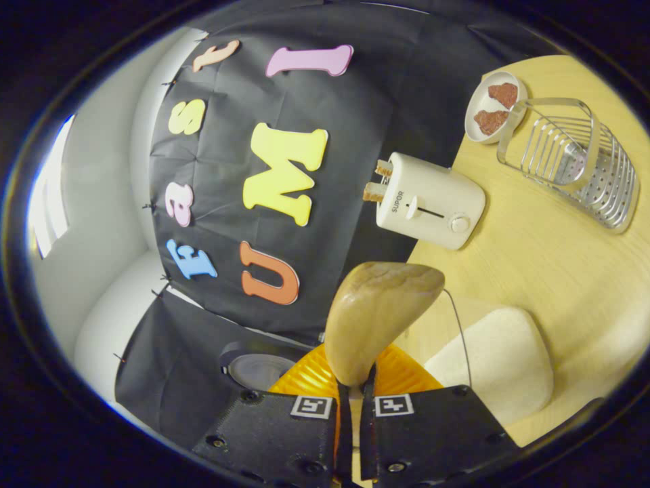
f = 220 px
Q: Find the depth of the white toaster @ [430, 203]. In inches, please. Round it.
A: 11 in.
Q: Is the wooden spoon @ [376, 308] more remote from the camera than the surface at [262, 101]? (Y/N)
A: N.
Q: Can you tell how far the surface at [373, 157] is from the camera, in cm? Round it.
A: 58 cm.
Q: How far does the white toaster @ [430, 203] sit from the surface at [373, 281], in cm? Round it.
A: 26 cm.
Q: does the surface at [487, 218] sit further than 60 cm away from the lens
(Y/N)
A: N.
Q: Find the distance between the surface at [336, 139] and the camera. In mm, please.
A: 585 mm.
